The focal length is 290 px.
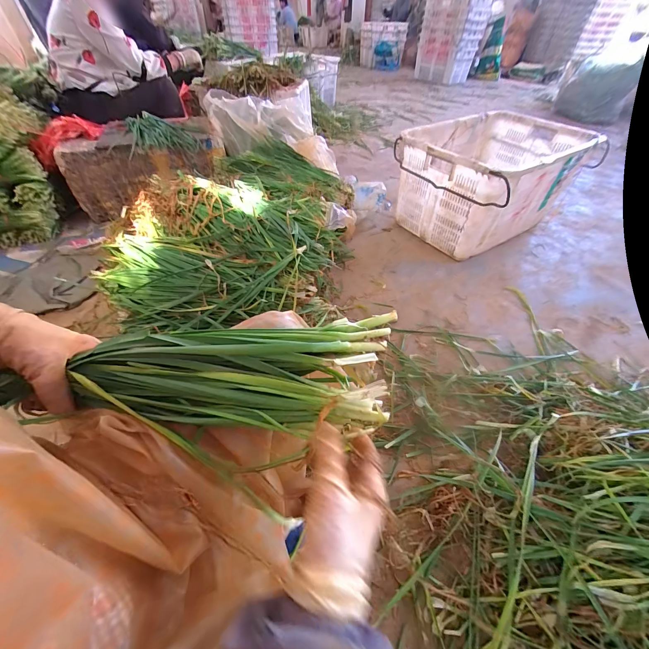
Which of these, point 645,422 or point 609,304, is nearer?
point 645,422

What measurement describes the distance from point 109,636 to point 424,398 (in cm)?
65.3

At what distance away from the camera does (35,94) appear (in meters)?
1.37

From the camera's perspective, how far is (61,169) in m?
1.12

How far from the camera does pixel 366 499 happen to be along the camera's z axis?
232 millimetres

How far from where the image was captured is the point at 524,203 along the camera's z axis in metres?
1.08

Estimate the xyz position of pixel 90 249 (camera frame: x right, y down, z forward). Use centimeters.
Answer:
(-91.9, -29.6, 114.0)

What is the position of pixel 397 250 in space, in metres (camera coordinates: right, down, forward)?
(0.311, -0.316, 1.241)

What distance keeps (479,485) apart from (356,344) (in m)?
0.48

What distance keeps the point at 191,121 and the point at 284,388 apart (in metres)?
1.60

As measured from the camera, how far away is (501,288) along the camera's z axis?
105.2cm

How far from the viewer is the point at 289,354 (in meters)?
0.28

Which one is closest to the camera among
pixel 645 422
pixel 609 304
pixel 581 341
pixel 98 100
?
pixel 645 422

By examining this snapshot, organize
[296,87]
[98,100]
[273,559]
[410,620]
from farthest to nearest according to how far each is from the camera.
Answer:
[296,87], [98,100], [410,620], [273,559]

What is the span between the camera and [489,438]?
0.67 metres

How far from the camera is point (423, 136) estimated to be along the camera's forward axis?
118.6 centimetres

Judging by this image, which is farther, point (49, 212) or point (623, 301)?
point (49, 212)

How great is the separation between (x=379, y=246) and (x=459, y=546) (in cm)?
104.6

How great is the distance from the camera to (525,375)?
783mm

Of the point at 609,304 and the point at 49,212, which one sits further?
the point at 49,212

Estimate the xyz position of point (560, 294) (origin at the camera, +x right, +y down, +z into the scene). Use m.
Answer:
(0.846, -0.109, 1.040)

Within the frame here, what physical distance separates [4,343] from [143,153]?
1.20 metres

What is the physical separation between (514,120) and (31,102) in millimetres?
2156
